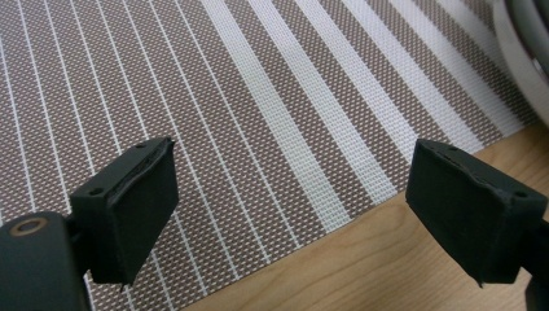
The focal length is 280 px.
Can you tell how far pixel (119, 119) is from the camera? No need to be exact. 125mm
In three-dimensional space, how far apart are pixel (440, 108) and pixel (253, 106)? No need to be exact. 85mm
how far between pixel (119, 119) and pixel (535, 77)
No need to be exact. 163mm
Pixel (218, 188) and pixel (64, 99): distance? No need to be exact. 86mm
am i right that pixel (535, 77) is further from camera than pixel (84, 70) No
